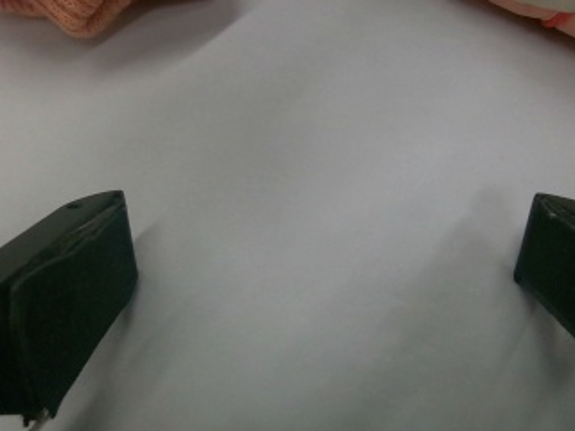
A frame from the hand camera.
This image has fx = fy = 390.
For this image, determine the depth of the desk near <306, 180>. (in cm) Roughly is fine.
11
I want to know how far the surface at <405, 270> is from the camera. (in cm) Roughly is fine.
10
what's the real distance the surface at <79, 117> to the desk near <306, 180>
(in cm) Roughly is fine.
7
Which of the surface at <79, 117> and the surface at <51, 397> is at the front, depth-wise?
surface at <51, 397>
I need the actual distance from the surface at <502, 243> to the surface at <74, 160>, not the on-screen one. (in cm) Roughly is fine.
12
